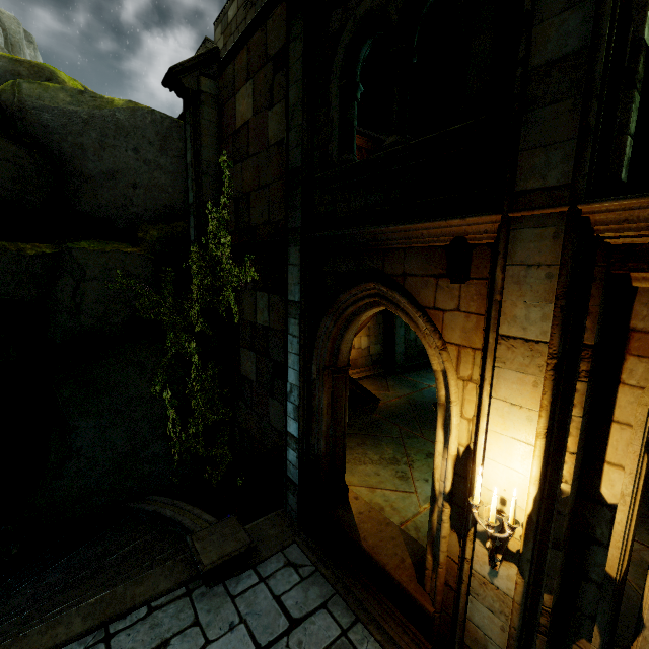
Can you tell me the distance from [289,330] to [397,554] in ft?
13.0

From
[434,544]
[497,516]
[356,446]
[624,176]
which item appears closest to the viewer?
[624,176]

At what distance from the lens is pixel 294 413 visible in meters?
6.19

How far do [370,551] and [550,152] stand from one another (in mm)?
5457

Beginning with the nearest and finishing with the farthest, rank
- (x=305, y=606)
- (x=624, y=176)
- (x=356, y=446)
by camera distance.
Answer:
1. (x=624, y=176)
2. (x=305, y=606)
3. (x=356, y=446)

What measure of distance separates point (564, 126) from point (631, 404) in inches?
92.3

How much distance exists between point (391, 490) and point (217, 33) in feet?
49.7

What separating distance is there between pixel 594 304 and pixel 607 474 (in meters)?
1.53

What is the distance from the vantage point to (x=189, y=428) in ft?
28.5

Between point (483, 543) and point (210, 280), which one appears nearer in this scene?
point (483, 543)

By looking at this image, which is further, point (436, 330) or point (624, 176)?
point (436, 330)

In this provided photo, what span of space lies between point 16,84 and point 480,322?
1302cm

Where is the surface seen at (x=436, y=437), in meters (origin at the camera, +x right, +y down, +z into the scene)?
(1.37, 1.38, 3.96)

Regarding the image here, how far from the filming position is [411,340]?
17.0m

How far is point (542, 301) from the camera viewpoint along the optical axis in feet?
9.19

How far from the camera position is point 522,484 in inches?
120

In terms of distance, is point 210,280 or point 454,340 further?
point 210,280

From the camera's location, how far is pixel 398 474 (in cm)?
784

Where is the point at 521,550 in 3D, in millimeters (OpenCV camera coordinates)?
(1869, 2138, 3074)

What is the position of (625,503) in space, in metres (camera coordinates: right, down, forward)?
(2.59, 1.54, 2.80)

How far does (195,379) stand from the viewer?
937 cm

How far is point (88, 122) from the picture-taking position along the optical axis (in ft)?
30.8

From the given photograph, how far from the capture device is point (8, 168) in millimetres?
7992
